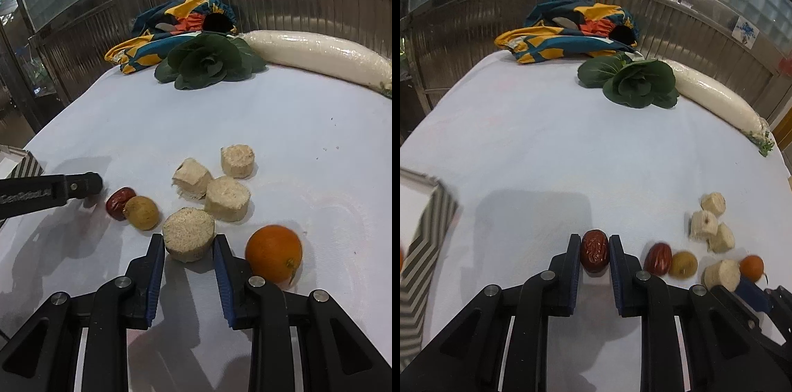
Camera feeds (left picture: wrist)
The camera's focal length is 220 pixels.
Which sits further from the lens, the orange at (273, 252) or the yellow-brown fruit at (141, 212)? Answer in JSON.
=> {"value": "yellow-brown fruit"}
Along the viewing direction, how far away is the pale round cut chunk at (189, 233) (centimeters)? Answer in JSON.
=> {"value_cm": 12}
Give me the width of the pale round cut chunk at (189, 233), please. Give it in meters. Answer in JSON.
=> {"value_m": 0.03}
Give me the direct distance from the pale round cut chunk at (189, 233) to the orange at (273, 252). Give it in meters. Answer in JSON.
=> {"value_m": 0.05}
